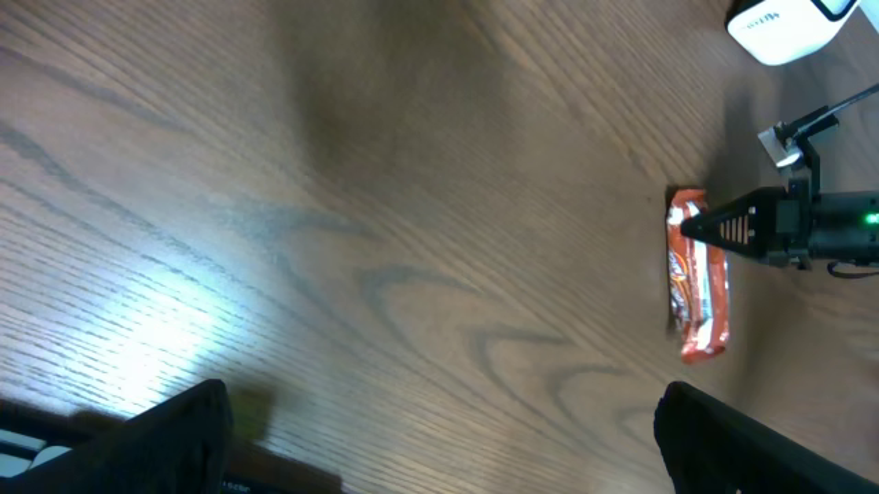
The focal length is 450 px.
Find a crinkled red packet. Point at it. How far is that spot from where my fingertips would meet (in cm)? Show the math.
Where the fingertips would meet: pixel (437, 405), depth ~ 9.5 cm
Crinkled red packet: pixel (697, 260), depth ~ 45.9 cm
Forward = object depth - fingertip depth = 45.9 - 9.5 = 36.4 cm
Right of the fingertips ~ 26.5 cm
Down from the fingertips ~ -2.1 cm
Distance = sqrt(forward**2 + right**2 + down**2) = sqrt(36.4**2 + 26.5**2 + (-2.1)**2) = 45.1 cm
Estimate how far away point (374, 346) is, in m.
0.36
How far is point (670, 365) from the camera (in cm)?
48.8
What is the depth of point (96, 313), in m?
0.29
